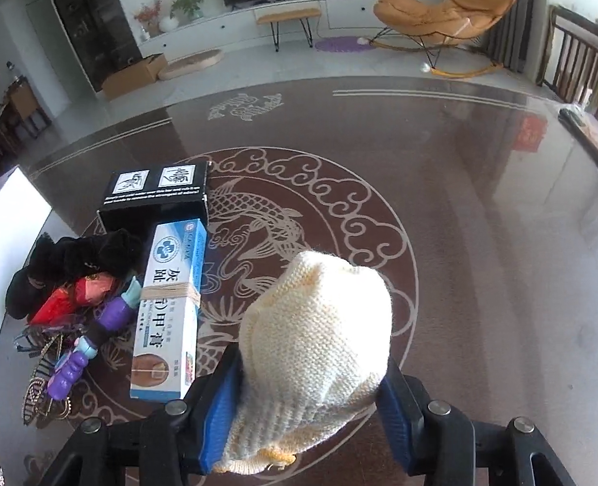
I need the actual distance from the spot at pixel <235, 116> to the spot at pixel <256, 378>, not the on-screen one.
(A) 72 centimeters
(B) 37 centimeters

B

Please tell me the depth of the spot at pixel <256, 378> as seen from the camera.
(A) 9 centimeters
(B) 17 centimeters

A

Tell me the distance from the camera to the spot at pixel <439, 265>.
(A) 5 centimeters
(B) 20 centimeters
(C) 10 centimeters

B

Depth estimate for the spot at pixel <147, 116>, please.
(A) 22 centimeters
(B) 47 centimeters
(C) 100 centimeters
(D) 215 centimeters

B

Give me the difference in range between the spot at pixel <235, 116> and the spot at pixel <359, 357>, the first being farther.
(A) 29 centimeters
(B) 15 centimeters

A

